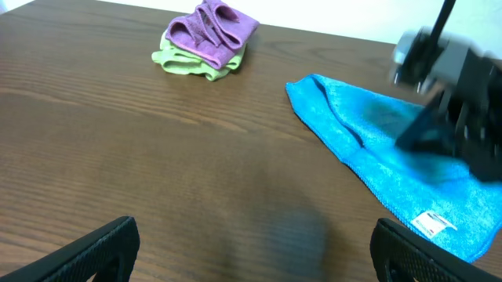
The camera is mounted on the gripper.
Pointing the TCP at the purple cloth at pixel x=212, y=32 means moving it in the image up.
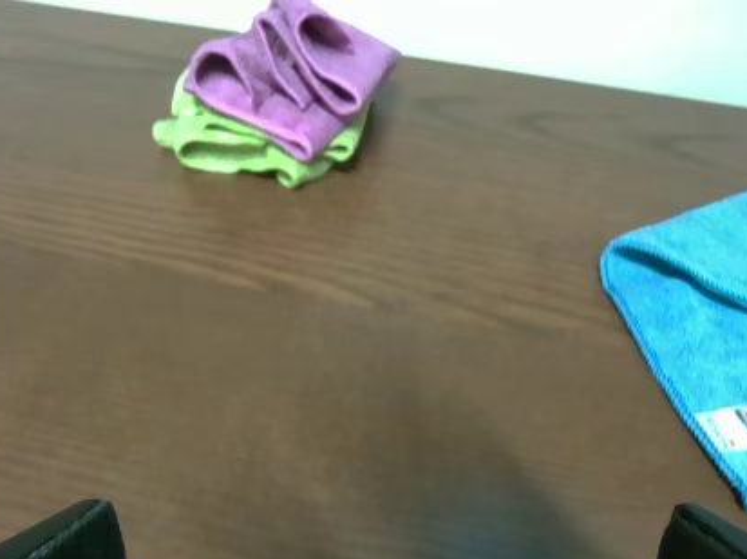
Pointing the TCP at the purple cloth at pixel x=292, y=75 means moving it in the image up.
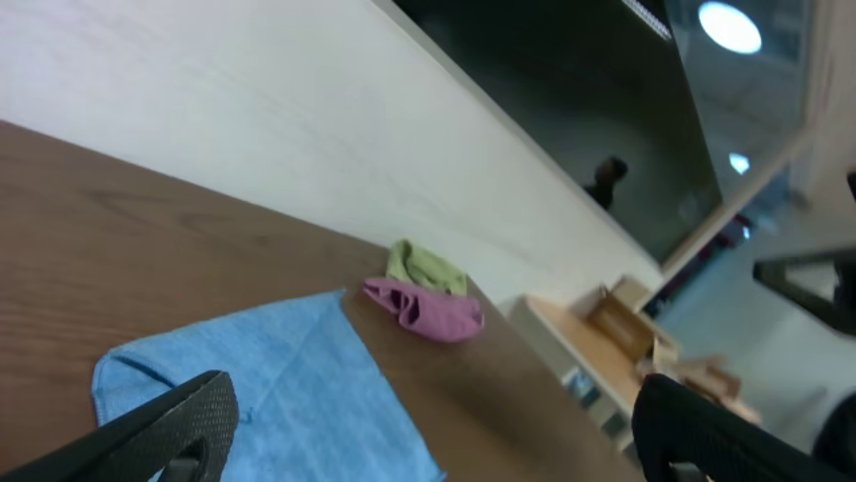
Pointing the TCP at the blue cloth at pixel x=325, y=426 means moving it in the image down.
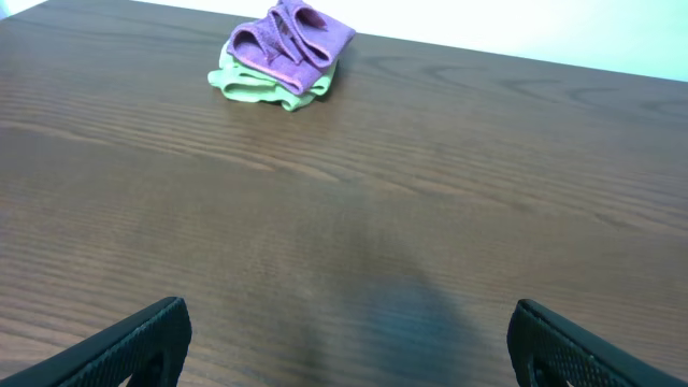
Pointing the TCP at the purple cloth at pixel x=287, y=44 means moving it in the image up.
